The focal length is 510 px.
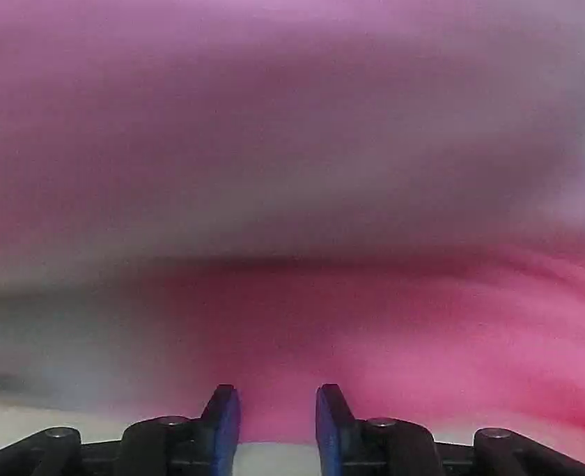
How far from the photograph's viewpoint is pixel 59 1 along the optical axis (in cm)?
10.8

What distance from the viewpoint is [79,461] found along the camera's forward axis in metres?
0.085

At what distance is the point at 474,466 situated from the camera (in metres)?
0.088

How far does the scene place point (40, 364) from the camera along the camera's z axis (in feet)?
0.571

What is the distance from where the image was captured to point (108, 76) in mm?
121

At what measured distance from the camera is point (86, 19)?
0.112m
